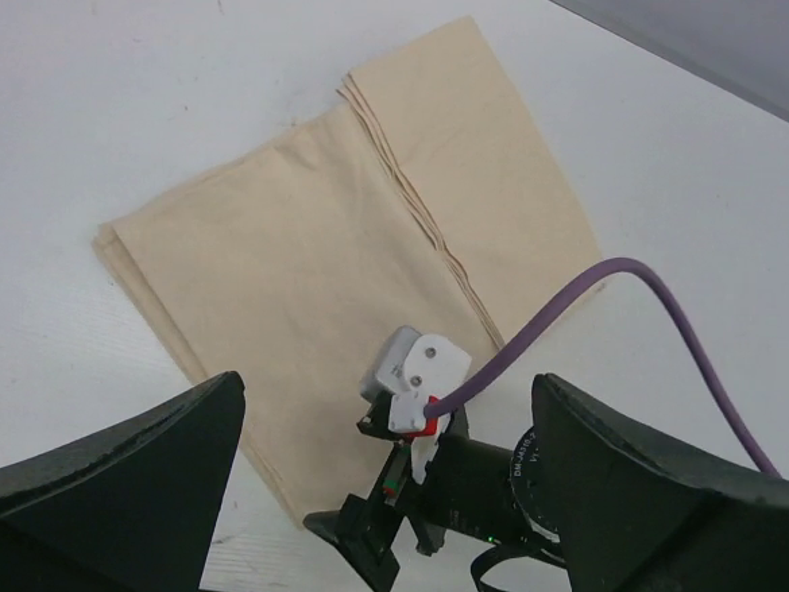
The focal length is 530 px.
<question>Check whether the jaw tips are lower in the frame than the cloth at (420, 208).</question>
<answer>yes</answer>
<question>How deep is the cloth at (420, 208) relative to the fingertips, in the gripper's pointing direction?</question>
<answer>12.6in</answer>
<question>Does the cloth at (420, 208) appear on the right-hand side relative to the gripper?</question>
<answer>yes</answer>
